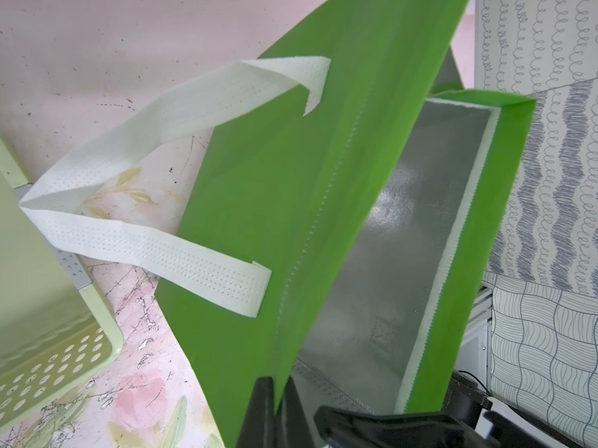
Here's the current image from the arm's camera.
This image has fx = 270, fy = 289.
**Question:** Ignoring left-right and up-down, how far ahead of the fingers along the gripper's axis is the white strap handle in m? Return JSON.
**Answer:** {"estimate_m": 0.05}

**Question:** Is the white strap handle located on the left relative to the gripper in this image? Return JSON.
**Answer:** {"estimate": true}

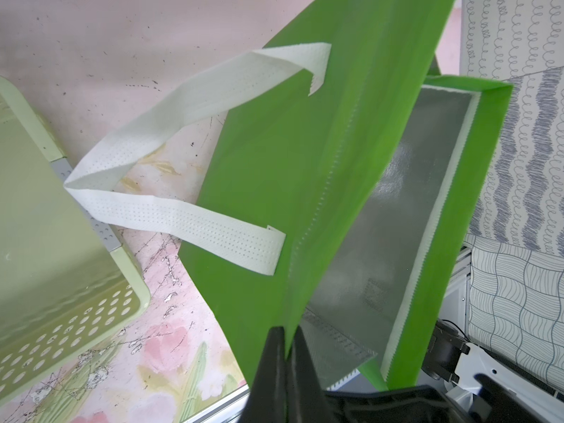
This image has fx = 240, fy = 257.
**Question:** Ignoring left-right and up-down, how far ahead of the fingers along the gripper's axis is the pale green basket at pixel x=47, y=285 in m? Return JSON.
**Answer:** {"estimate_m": 0.13}

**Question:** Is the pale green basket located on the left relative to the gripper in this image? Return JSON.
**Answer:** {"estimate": true}

